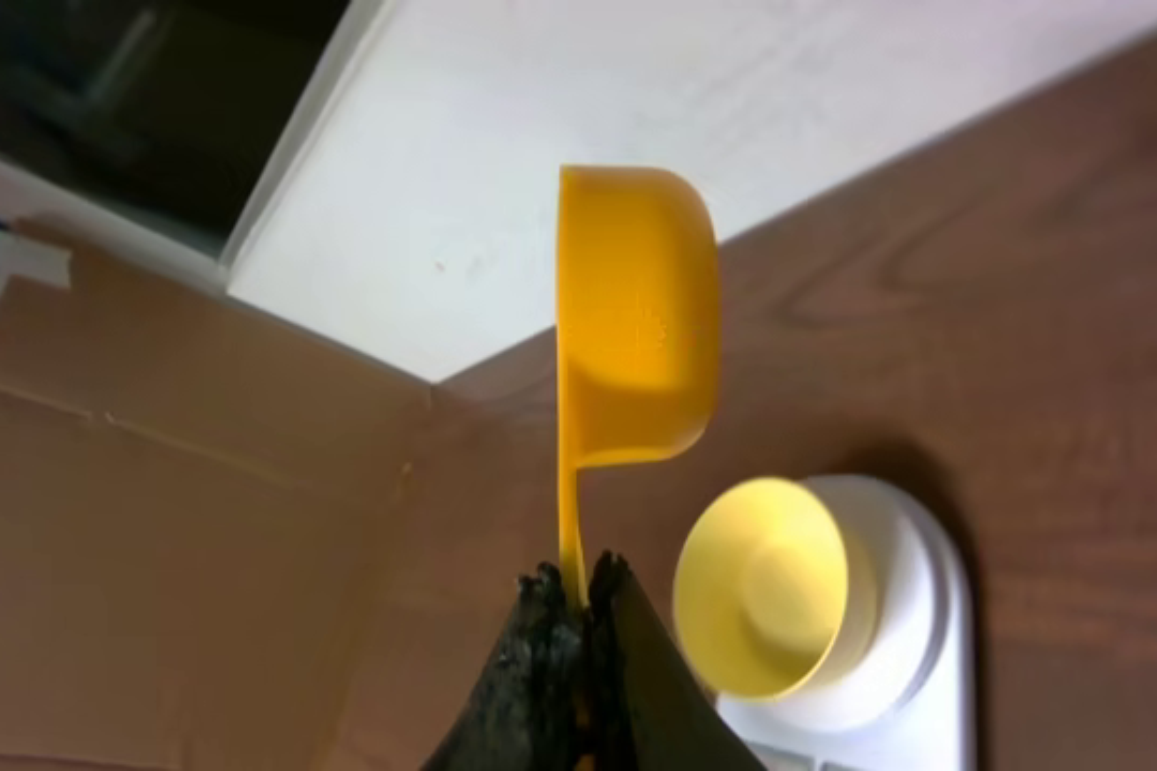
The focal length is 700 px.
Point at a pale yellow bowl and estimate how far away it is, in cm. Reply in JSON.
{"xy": [774, 592], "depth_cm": 41.2}
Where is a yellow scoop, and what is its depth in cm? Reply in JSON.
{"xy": [637, 238], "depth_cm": 11.5}
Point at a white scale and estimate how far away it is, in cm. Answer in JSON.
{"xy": [883, 720], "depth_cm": 35.1}
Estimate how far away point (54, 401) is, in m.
0.849
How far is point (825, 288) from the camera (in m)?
0.530
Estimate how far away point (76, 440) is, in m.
0.853
